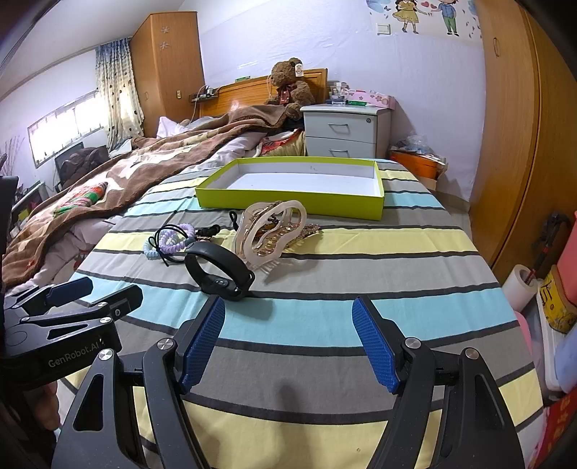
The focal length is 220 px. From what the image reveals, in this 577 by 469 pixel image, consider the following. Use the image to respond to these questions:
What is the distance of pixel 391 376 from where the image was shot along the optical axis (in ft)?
0.205

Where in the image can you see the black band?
(216, 270)

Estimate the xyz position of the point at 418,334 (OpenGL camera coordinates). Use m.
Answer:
(0.104, -0.073, -0.143)

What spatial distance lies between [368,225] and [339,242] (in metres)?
0.052

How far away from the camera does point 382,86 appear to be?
1058 mm

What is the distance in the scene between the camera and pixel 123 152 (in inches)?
71.77

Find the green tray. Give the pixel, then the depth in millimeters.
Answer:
(324, 204), 281 millimeters

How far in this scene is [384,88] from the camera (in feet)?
3.480

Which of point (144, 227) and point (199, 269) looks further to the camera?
point (144, 227)

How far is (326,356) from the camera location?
0.143m

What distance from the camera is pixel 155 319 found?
176 millimetres

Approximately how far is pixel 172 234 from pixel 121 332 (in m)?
0.143

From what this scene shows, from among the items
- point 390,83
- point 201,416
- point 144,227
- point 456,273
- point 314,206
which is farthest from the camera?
point 390,83

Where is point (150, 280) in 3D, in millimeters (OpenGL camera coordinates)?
(-157, -43, -218)

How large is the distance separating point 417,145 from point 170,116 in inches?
85.32

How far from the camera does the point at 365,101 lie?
1042 millimetres

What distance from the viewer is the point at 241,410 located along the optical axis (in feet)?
0.373

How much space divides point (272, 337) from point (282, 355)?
0.70 inches

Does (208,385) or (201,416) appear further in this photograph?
(208,385)
